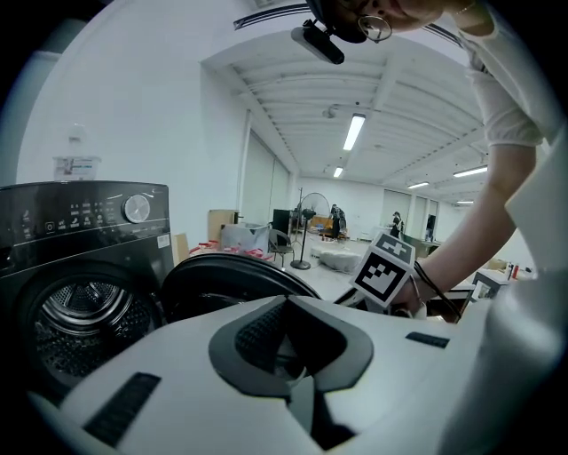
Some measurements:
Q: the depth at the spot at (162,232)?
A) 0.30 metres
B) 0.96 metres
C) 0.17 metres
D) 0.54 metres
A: A
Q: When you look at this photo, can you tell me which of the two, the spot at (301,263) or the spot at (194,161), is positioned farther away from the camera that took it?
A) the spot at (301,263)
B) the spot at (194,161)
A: A
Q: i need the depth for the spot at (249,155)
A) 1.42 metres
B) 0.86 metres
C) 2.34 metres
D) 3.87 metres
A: C
